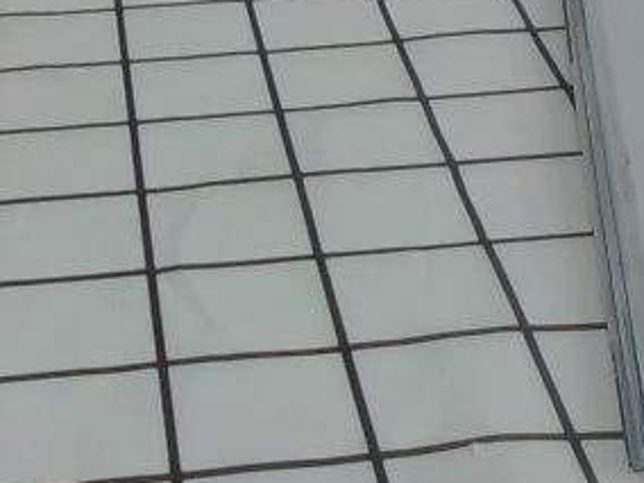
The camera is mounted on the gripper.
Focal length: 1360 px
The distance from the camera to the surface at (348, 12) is 536 millimetres.
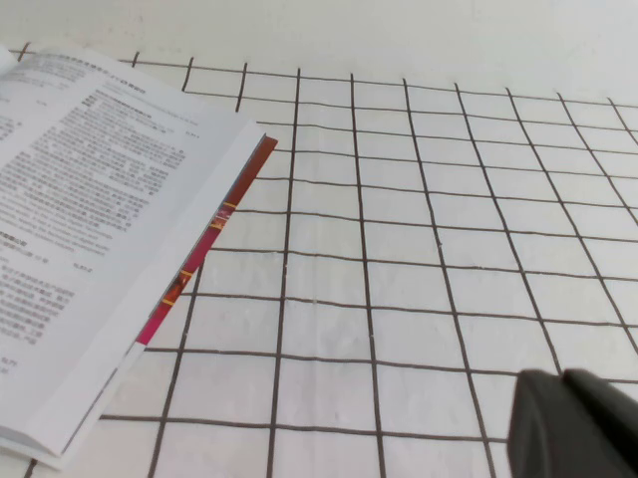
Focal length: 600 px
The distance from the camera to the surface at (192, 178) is 382 millimetres.
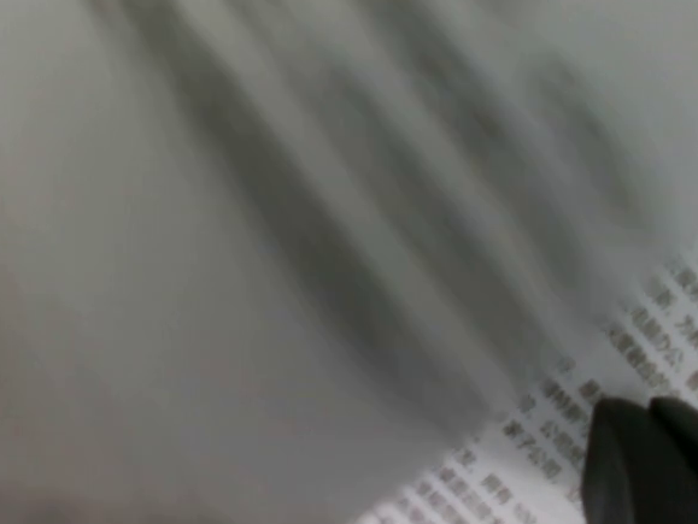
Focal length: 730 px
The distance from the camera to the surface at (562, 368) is 119 millimetres.
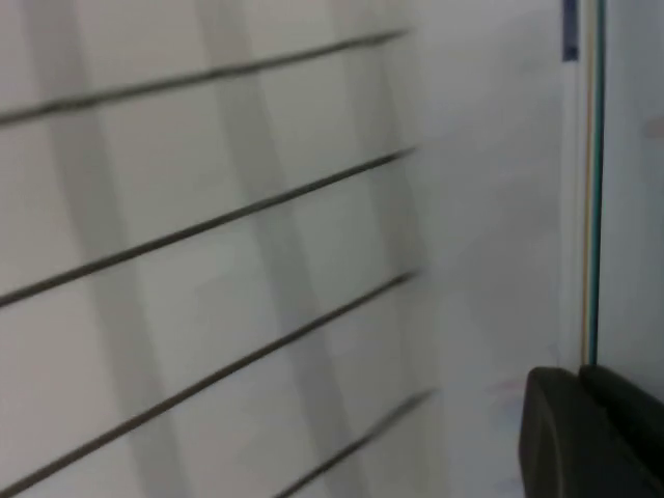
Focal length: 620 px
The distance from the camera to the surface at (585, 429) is 88 millimetres.
